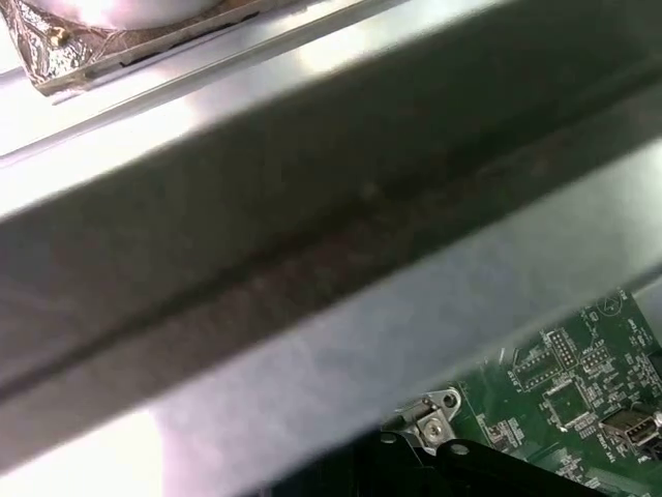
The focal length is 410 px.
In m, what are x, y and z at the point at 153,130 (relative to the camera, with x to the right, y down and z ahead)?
(-0.088, -0.061, 0.201)

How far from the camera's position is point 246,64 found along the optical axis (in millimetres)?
210

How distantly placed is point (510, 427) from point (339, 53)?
0.196m

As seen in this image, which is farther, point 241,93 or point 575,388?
point 241,93

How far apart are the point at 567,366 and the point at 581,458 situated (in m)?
0.039

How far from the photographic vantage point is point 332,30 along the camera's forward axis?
21.4 cm

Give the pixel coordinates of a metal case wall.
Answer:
(310,237)

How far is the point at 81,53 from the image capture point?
19.6cm

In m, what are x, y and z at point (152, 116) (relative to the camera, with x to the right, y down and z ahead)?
(-0.089, -0.068, 0.203)

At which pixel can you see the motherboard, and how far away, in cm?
(579, 384), 17.7 cm

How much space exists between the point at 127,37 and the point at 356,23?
115 mm

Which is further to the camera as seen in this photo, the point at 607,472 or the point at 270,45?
the point at 270,45

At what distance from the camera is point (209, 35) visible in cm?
20.9

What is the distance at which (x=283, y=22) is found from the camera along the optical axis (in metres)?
0.213

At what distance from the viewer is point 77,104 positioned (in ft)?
0.656

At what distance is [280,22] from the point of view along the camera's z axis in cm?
21.3

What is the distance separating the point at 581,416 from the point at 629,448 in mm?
25

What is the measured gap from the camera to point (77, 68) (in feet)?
0.640
